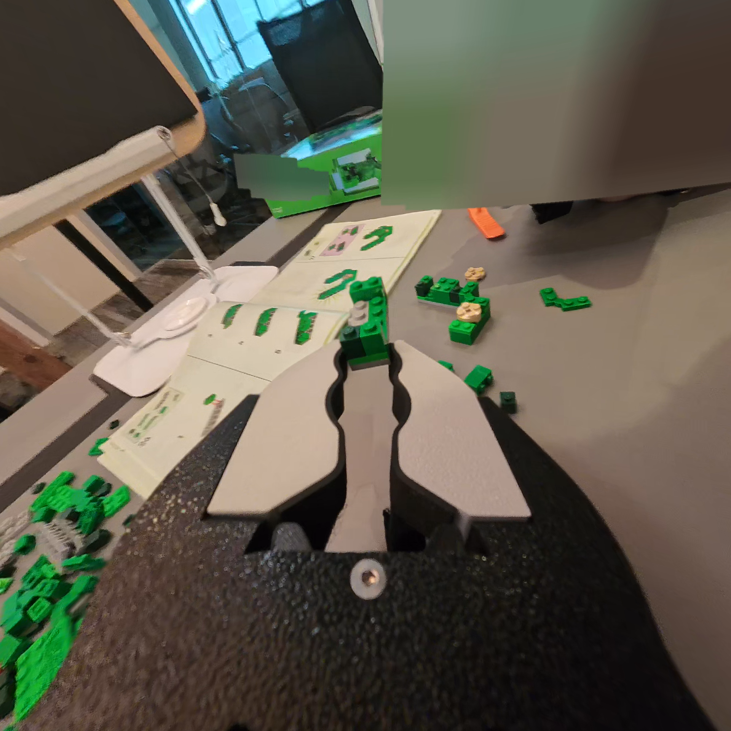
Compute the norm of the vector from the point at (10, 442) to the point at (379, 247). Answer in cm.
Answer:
46.2 cm
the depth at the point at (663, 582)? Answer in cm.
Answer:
11.0 cm
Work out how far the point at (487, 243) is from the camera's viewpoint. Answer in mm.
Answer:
292 mm
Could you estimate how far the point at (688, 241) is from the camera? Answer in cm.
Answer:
21.2 cm
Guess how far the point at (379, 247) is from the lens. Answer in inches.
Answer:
14.0 in
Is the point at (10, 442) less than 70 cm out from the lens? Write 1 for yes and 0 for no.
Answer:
1
